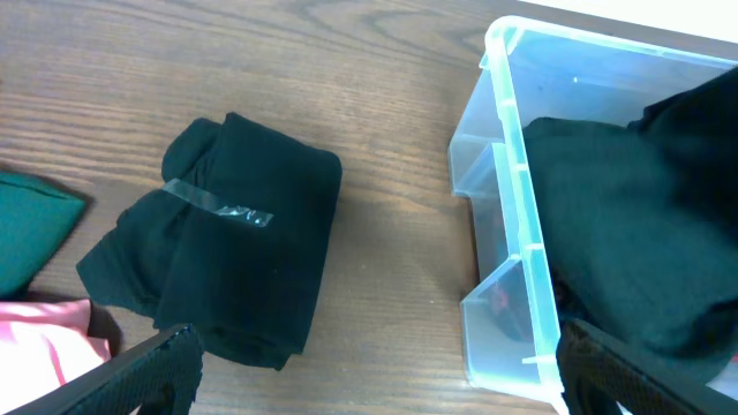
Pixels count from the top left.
Q1. how far is the black cloth at x=190, y=266 away from the gripper tips
(Unit: cm) Reply in plain English.
A1. Straight-line range from the fingertips to the black cloth at x=190, y=266: 18.6 centimetres.

